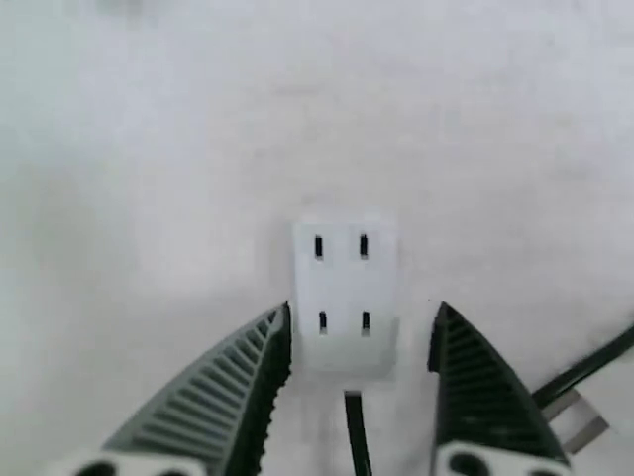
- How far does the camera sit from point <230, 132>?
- 4.6 inches
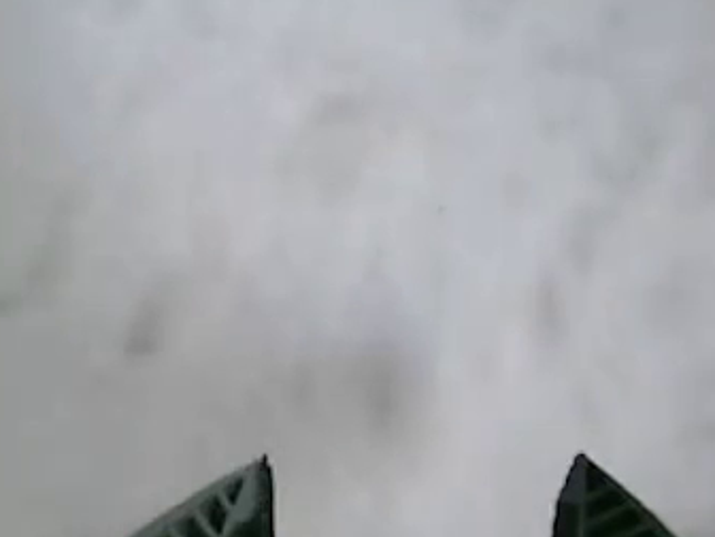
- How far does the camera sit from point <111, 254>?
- 6.0 inches
